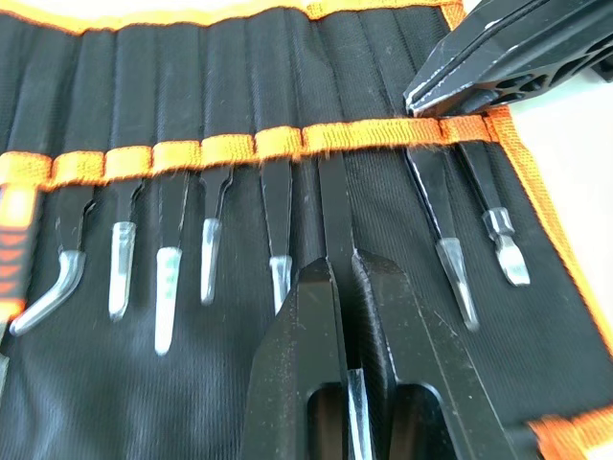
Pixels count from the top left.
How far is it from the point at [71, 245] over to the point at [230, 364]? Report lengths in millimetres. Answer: 59mm
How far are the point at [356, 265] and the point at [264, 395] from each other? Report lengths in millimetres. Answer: 45mm
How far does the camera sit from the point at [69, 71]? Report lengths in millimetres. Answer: 132mm
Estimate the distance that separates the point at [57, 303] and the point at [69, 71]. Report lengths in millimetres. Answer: 83mm
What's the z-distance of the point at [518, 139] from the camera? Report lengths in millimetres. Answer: 125mm
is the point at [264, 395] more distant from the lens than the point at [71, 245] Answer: no
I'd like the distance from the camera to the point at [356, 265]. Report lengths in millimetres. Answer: 94mm
